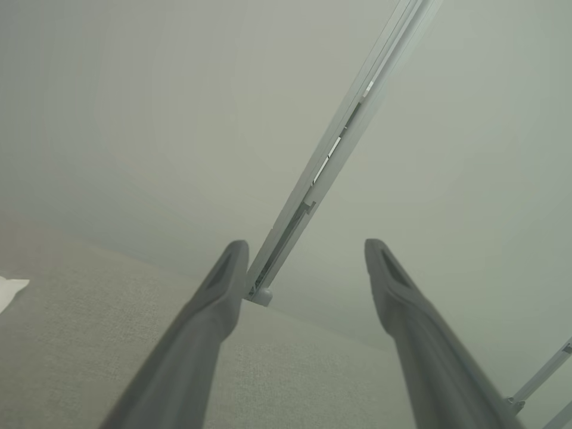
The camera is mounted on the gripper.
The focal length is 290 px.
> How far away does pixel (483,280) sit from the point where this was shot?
75.3 centimetres.
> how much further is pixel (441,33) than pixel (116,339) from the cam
26.7 centimetres.
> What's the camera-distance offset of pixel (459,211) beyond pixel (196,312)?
60.6 centimetres.
